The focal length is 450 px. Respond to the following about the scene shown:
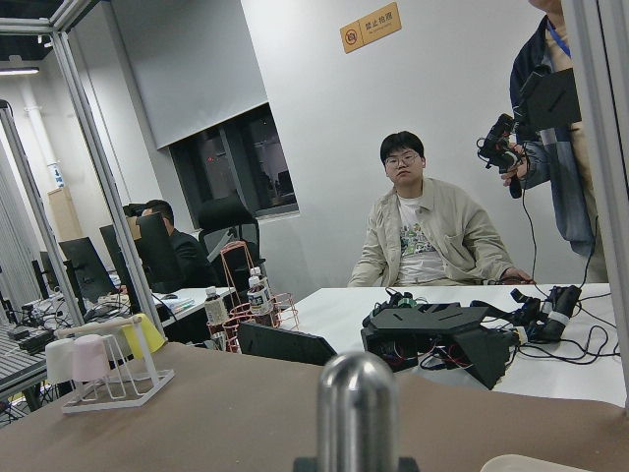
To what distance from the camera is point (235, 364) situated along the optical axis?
104.6 centimetres

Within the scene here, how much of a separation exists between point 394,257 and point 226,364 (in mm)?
1210

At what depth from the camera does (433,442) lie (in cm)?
60.1

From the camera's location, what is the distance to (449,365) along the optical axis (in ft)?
3.214

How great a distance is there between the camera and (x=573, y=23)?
0.461 meters

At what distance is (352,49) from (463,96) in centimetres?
75.9

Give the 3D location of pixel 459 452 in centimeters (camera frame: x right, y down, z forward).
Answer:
(18.0, 27.4, 57.0)

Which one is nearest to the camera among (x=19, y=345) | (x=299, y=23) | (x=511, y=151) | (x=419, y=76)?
(x=511, y=151)

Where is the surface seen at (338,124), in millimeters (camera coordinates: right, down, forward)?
(149, -719, 2966)

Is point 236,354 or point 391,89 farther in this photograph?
point 391,89

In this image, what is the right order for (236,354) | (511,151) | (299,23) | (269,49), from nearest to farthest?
(236,354) → (511,151) → (299,23) → (269,49)

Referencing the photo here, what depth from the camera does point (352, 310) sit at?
4.883 feet

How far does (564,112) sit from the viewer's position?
3.382 feet

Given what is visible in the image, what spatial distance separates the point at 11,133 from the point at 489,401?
1.759 m

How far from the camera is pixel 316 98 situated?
301.0cm

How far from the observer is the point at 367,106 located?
279.8cm

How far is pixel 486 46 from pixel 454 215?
935 mm

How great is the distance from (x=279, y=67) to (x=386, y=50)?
0.837 meters

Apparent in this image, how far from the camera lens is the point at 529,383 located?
85.1cm

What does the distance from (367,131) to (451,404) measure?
92.86 inches

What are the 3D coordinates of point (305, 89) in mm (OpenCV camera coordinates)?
(-71, -971, 3054)

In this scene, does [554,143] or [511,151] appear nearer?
[511,151]
